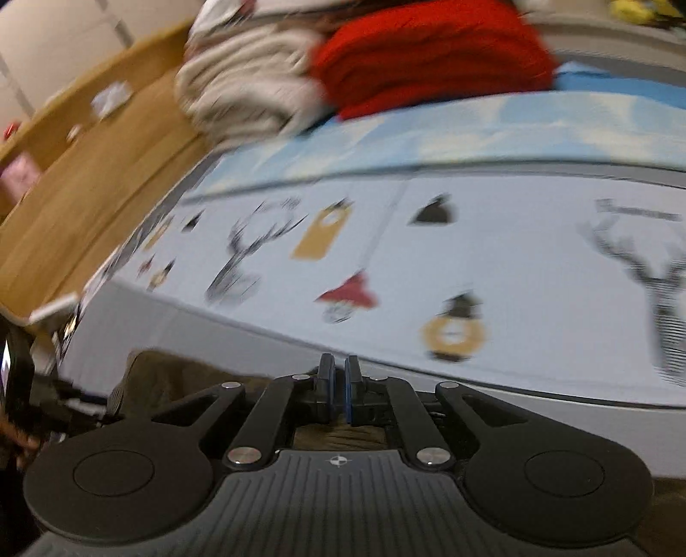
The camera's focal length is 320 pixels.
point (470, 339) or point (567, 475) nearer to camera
point (567, 475)
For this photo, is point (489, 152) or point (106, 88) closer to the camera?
point (489, 152)
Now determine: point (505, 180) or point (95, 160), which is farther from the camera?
point (95, 160)
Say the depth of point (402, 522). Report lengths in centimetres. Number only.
4.1
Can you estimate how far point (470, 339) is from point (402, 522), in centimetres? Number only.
27.7
